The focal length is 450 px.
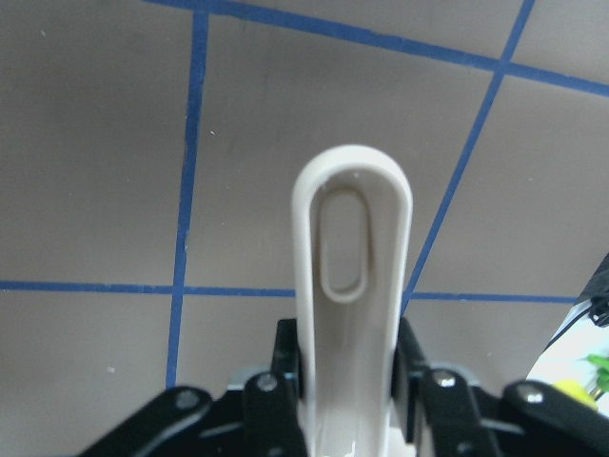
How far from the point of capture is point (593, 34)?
362mm

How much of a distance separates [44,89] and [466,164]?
34.0 cm

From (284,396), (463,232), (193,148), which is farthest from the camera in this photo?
(463,232)

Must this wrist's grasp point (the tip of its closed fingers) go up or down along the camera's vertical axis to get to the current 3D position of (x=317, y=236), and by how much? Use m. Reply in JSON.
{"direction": "up", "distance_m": 0.036}

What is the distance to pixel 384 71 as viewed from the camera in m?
0.343

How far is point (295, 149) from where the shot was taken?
362 millimetres

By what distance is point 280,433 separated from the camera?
8.0 centimetres

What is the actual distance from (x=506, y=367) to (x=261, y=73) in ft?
1.642

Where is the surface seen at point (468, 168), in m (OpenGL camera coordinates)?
(0.143, 0.054, -0.407)

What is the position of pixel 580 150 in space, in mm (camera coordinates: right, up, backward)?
(257, 73, -424)

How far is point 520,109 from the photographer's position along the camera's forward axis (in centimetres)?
38.6

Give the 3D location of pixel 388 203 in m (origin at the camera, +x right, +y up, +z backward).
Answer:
(0.021, 0.006, -0.119)

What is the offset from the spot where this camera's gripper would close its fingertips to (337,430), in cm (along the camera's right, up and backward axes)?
(-0.2, -3.8, -0.9)

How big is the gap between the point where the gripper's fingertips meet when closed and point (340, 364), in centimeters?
1.0

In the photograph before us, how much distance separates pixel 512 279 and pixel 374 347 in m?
0.411

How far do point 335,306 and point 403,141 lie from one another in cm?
26.1

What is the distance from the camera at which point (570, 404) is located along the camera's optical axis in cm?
9.6

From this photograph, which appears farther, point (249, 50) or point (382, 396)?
point (249, 50)

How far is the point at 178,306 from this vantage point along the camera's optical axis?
42.0 centimetres

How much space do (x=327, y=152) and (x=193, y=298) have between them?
336mm

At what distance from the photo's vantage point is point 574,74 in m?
0.378

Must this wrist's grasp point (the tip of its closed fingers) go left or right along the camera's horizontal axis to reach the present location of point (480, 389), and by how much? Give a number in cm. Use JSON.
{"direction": "right", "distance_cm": 3.0}

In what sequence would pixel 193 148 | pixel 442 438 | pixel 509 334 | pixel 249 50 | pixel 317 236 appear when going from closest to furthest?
pixel 442 438 < pixel 317 236 < pixel 249 50 < pixel 193 148 < pixel 509 334

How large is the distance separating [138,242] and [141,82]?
0.441 ft

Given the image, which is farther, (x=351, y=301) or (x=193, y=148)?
(x=193, y=148)

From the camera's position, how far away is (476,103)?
37.4 centimetres

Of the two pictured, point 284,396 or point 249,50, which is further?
point 249,50
